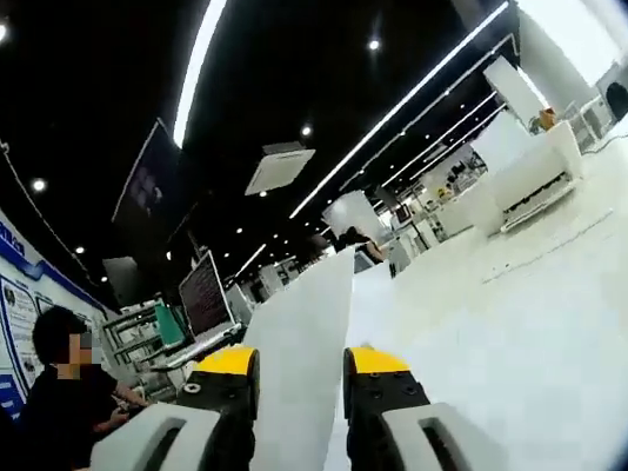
What is the depth value of the spot at <108, 332>? Answer in cm. Round it.

Roughly 315 cm.

Along the viewing direction, how far away is the spot at <272, 177>? Answer in cm. Round it.

Roughly 357 cm.

Could you check if the spot at <356, 196> is closer to the camera than 400 cm? Return a boolean.

False

Next, the distance between the spot at <98, 316> and the spot at <108, 332>. Answer in cm. Round it.

Roughly 37 cm.

How far away does the spot at <102, 349> sit from the point where this was shot? Answer in cm. Round it.

Roughly 260 cm.

